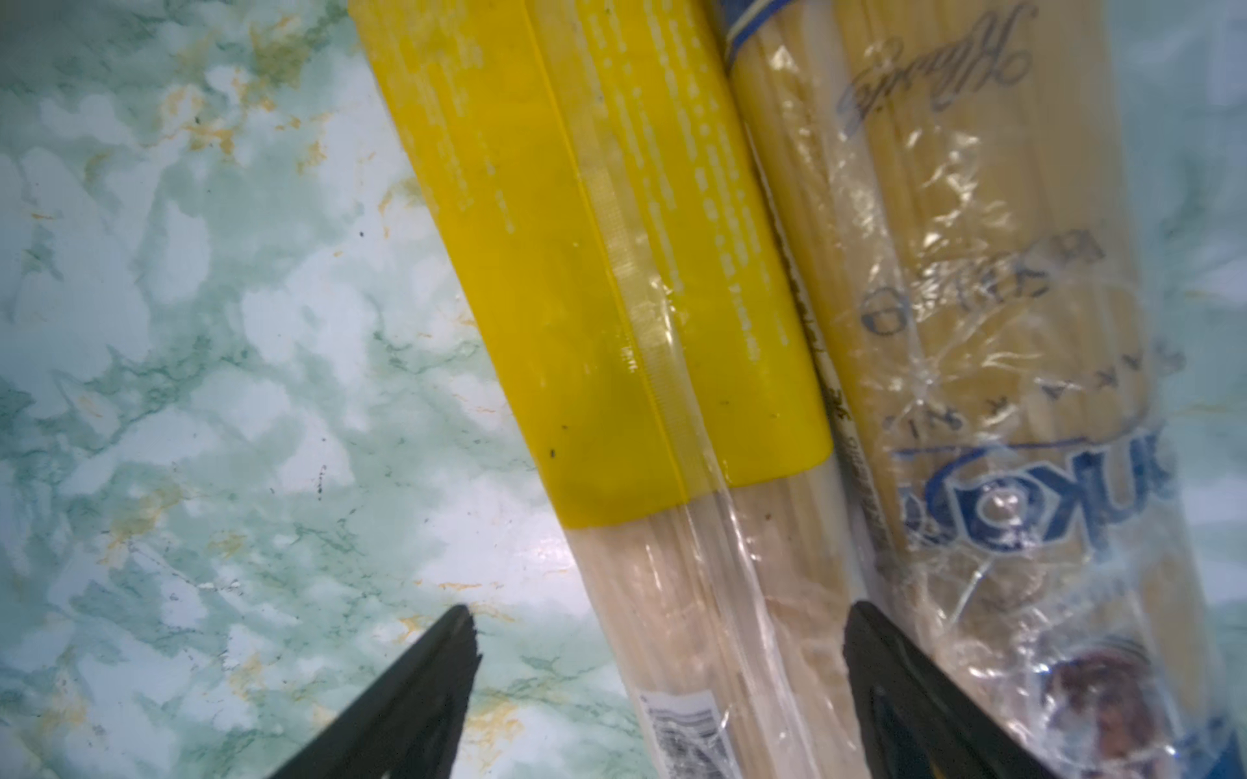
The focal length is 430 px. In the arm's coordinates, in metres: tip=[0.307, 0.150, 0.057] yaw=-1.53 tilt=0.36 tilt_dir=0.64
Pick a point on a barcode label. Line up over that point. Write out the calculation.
Barcode label: at (686, 720)
Spot straight below the gripper: (661, 588)
Error right in the image ≈ 0.006 m
Error up in the image ≈ -0.037 m
Image right, in the arm's axes = (cos(yaw), sin(yaw)) = (cos(-1.53), sin(-1.53)) = (0.041, -0.999)
Image up, in the arm's axes = (-sin(yaw), cos(yaw)) = (0.999, 0.041)
Move = error right × image right + error up × image up = 0.006 × (0.041, -0.999) + (-0.037) × (0.999, 0.041) = (-0.037, -0.008) m
Target = tip + move = (0.307, 0.150) + (-0.037, -0.008) = (0.270, 0.142) m
Distance to move = √((-0.037)² + (-0.008)²) = 0.038 m
Lined up already (within 0.02 m)? 0.038 ≥ 0.02, so no
